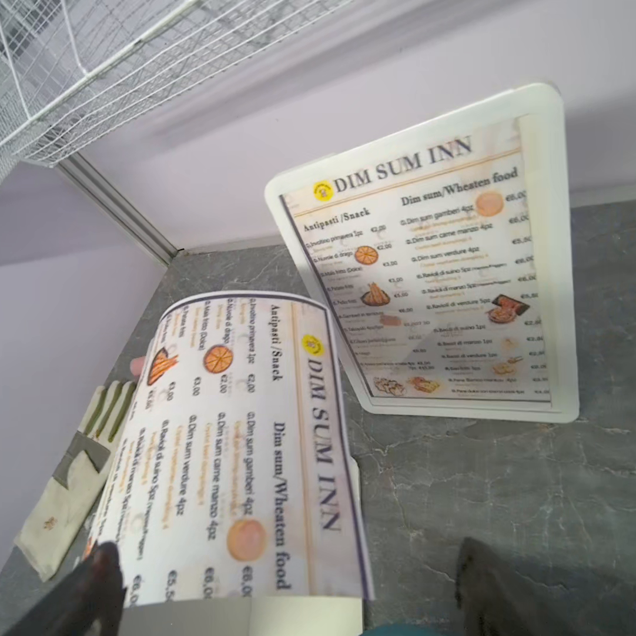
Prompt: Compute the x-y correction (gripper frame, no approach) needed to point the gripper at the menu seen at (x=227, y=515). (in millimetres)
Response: left 23 mm, down 33 mm

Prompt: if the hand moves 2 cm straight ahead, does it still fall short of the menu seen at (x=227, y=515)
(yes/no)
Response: yes

